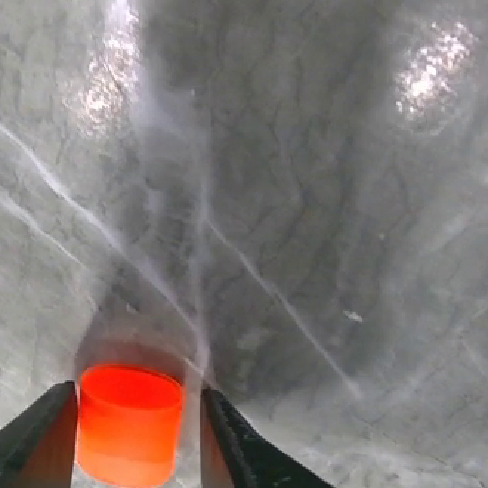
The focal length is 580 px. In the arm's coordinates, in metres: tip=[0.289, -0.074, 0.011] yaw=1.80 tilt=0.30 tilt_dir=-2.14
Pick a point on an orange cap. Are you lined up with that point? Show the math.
Orange cap: at (129, 405)
Spot straight below the gripper: (139, 401)
Error right in the picture ≈ 0.000 m
Error up in the picture ≈ 0.006 m
Picture right, in the arm's axes = (cos(yaw), sin(yaw)) = (cos(1.80), sin(1.80)) = (-0.227, 0.974)
Picture up, in the arm's axes = (-sin(yaw), cos(yaw)) = (-0.974, -0.227)
Move = error right · picture right + error up · picture up = 0.000 · (-0.227, 0.974) + 0.006 · (-0.974, -0.227) = (-0.006, -0.001) m
Goal = tip + move = (0.289, -0.074) + (-0.006, -0.001) = (0.283, -0.075) m
Length of the move = √((-0.006)² + (-0.001)²) = 0.006 m
Lined up (within 0.02 m)? 0.006 < 0.02, so yes
